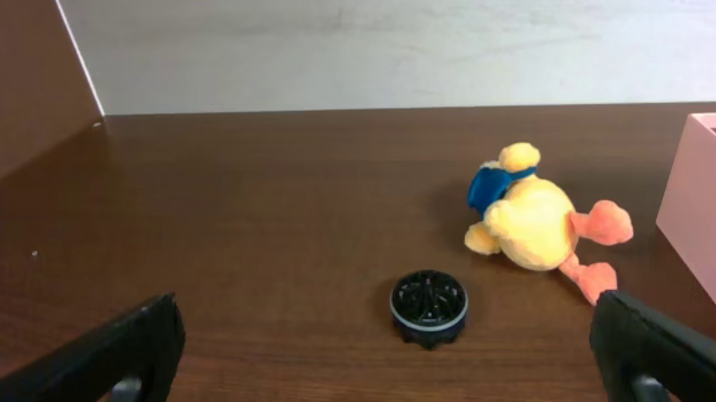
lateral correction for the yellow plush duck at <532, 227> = right
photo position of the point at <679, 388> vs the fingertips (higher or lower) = lower
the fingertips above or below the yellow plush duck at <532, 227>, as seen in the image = below
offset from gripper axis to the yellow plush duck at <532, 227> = right by 100 mm, then down by 103 mm
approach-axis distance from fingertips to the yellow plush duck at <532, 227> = 183 mm
